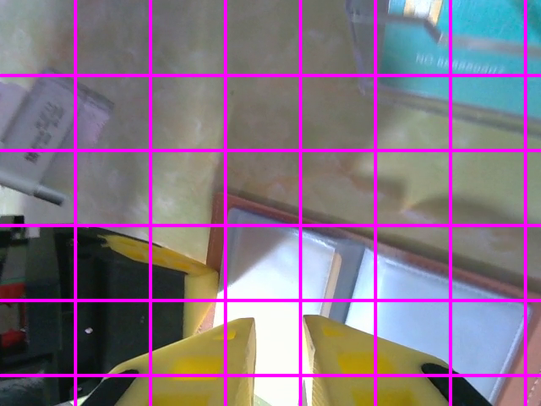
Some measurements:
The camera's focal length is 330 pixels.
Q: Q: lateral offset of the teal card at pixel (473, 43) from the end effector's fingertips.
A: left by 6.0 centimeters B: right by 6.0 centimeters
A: B
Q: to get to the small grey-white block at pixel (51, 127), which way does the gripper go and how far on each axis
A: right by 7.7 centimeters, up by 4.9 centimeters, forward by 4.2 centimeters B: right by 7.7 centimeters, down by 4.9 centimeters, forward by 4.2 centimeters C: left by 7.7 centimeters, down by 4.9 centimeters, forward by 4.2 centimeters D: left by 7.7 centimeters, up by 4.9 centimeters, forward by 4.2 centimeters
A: D
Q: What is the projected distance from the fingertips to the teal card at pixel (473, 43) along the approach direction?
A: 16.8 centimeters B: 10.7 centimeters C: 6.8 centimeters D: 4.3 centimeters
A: D
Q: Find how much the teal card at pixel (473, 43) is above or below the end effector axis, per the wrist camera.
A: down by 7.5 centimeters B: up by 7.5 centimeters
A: B
